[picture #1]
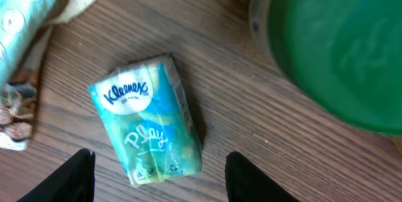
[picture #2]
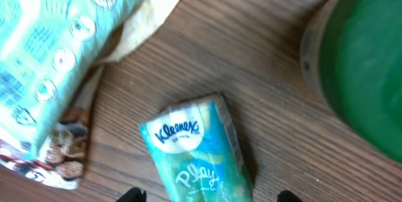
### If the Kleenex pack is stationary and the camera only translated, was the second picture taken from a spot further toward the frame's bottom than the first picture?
no

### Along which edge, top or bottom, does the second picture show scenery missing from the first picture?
top

